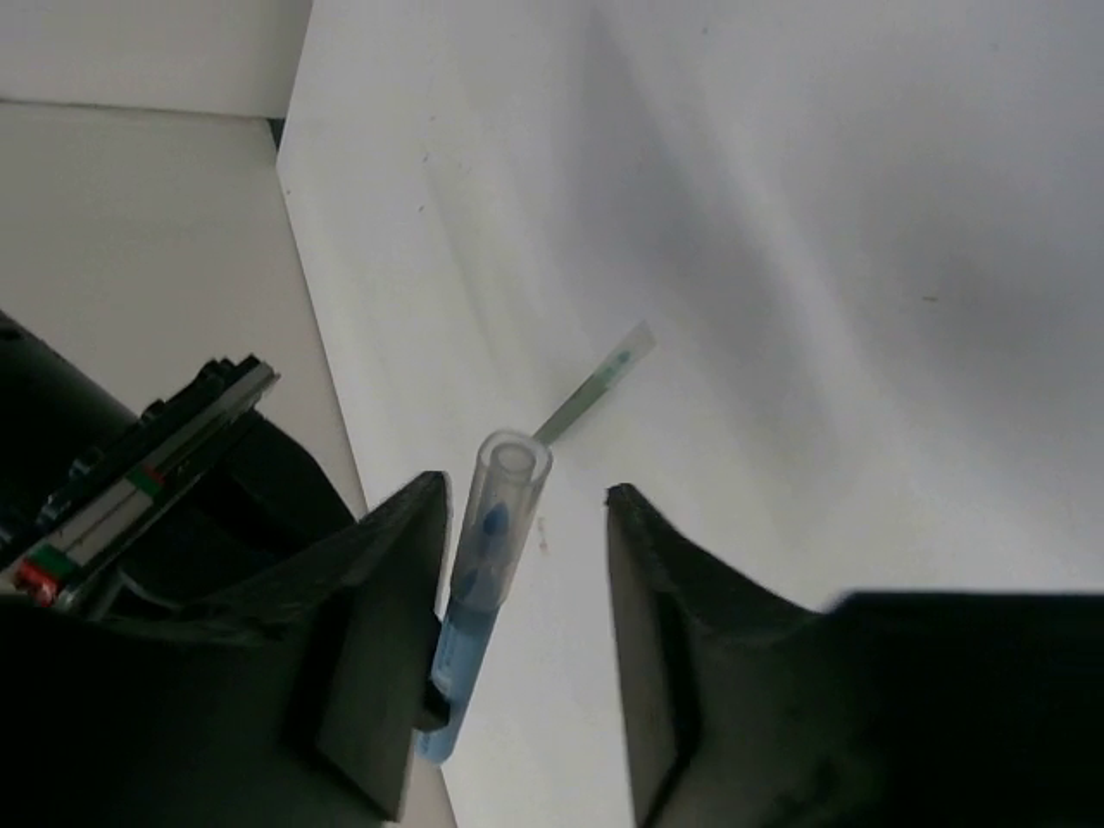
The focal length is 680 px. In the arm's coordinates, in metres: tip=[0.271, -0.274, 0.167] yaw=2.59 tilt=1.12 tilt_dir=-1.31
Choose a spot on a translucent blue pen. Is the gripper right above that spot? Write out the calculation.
Translucent blue pen: at (492, 513)
Where the gripper would land: (905, 418)
Offset right in the image ≈ 0.010 m (as if seen from straight overhead; perspective puts the point's pixel left of the landing spot)
Offset up in the image ≈ 0.001 m
Image right, in the arm's axes = (cos(yaw), sin(yaw)) = (cos(2.59), sin(2.59)) = (-0.852, 0.524)
Image up, in the arm's axes = (-sin(yaw), cos(yaw)) = (-0.524, -0.852)
Move = offset right * image right + offset up * image up = 0.010 * (-0.852, 0.524) + 0.001 * (-0.524, -0.852) = (-0.009, 0.004) m
Target = tip + move = (0.271, -0.274) + (-0.009, 0.004) = (0.262, -0.270) m
Length of the move = sqrt((-0.009)^2 + 0.004^2) = 0.010 m
Lined up (within 0.02 m)? 0.010 < 0.02, so yes
